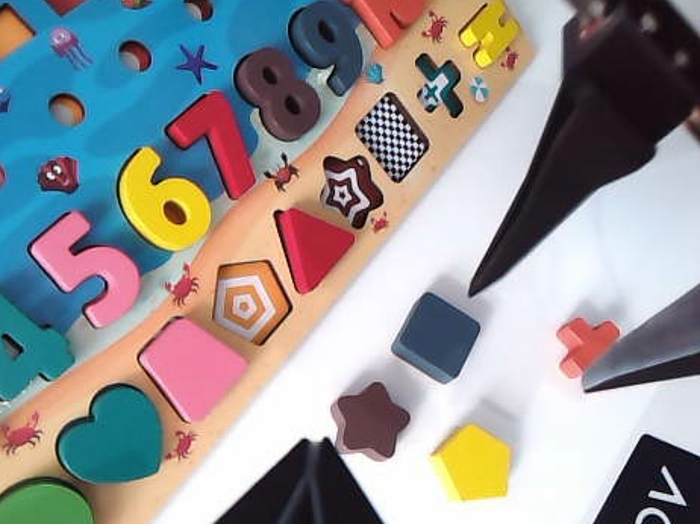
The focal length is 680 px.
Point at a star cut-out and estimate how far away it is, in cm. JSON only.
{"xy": [370, 421], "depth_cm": 29.4}
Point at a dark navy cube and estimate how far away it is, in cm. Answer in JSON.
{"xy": [437, 335], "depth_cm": 31.5}
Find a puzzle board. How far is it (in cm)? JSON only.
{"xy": [53, 232], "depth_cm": 24.4}
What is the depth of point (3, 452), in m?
0.237
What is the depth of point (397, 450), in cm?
30.6
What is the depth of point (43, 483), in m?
0.237
